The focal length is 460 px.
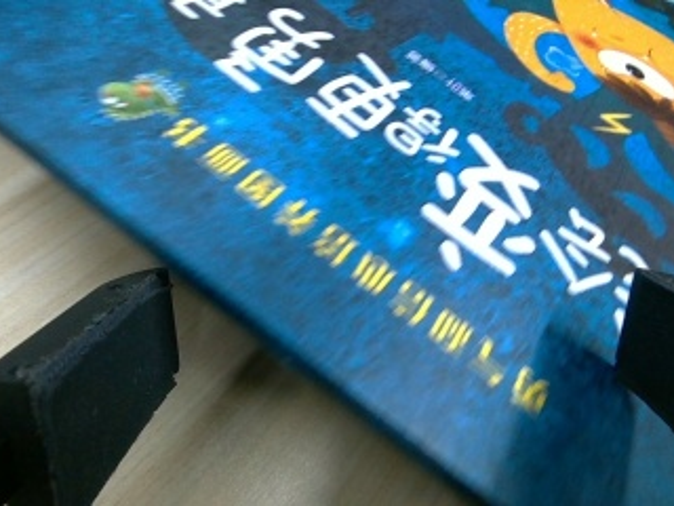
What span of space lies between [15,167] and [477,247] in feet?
0.423

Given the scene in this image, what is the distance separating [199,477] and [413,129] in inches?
4.05

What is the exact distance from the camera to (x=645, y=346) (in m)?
0.083

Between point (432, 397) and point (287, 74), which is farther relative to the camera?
point (287, 74)

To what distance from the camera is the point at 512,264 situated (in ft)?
0.333

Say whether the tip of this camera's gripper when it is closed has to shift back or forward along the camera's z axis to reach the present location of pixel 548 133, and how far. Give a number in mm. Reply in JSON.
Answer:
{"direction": "forward", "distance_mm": 35}

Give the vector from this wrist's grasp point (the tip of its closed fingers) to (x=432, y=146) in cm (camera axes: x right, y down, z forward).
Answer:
(1.1, -3.6, 0.9)

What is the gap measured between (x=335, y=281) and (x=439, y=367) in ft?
0.083

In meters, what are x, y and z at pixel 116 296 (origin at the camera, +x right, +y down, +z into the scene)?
(-0.035, 0.007, 0.073)

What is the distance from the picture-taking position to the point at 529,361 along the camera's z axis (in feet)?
0.294

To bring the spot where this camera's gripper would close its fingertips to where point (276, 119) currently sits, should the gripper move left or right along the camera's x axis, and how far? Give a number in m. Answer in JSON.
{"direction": "left", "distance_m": 0.028}

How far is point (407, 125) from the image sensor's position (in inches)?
4.90

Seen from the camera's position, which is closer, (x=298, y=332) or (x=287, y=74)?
(x=298, y=332)

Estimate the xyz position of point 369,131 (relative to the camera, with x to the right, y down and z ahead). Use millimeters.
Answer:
(8, -31, 117)

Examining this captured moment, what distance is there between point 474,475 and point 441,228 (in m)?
0.050

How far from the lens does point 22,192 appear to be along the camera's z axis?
0.130m

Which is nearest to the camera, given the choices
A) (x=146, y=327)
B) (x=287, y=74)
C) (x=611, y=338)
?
(x=146, y=327)

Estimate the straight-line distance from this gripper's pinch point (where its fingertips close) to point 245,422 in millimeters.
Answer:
51

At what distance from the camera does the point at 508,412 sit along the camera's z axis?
0.272 ft

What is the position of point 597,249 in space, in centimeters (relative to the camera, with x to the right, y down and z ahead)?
(6.8, -0.1, 11.6)

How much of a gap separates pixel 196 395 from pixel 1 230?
0.224 feet

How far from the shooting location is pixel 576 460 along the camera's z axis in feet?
0.267

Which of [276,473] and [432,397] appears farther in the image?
[276,473]

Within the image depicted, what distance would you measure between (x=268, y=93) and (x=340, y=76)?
2.6 cm

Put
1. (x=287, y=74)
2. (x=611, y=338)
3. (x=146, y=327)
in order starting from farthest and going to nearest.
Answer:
(x=287, y=74) → (x=611, y=338) → (x=146, y=327)

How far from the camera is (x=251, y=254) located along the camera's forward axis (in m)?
0.087

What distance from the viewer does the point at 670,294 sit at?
0.077 m
